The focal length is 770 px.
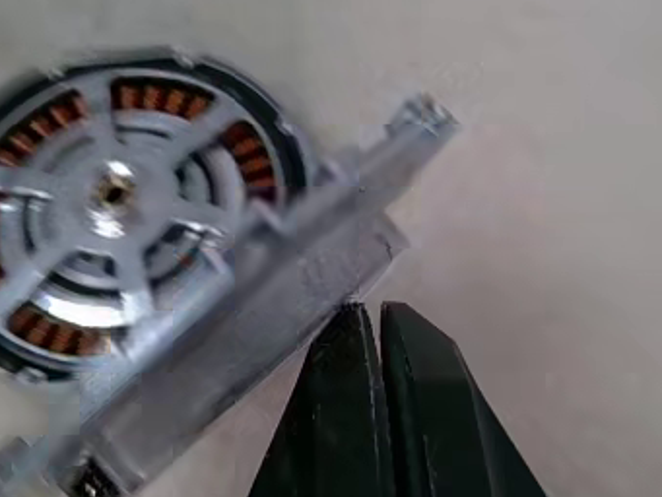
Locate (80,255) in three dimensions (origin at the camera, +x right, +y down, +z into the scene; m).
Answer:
(-0.058, 0.002, 0.173)

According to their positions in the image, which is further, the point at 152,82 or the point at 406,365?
the point at 152,82

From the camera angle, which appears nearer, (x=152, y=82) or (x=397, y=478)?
(x=397, y=478)

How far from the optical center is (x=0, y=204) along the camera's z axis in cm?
17.8

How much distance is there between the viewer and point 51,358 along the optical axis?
0.167 metres

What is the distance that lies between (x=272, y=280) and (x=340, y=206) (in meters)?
0.013

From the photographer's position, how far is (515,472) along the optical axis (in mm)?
73

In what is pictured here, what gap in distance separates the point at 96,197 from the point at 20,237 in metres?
0.020

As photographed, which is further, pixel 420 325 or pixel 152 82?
pixel 152 82

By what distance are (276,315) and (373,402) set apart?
2.3 centimetres

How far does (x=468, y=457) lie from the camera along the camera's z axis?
7.1cm

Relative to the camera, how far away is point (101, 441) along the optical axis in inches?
3.67

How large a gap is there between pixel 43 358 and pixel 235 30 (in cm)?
11.8

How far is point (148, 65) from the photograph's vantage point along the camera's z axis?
19.7cm

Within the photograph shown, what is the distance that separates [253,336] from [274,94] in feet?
0.442

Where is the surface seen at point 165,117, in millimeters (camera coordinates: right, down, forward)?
(-41, -33, 187)

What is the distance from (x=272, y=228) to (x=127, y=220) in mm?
87

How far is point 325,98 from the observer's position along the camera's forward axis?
0.217 meters

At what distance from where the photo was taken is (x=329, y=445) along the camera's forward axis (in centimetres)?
7.1

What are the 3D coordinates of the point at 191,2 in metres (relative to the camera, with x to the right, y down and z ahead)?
(-0.045, -0.079, 0.239)

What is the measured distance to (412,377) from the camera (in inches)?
3.11
